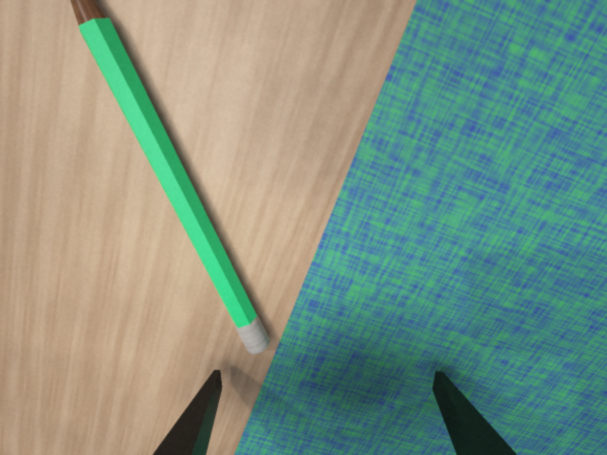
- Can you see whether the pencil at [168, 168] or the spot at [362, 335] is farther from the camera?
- It's the spot at [362, 335].
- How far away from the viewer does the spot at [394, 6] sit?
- About 11.1 cm.
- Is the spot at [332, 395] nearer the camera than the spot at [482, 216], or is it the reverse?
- Going with the spot at [482, 216].
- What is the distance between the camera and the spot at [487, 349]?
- 16.0 cm, roughly.
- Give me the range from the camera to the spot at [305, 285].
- About 14.7 cm from the camera.
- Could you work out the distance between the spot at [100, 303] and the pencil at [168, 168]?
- Straight line: 7.3 cm.
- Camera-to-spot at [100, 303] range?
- 14.9 cm, roughly.
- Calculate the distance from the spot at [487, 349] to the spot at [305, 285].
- 8.9 cm
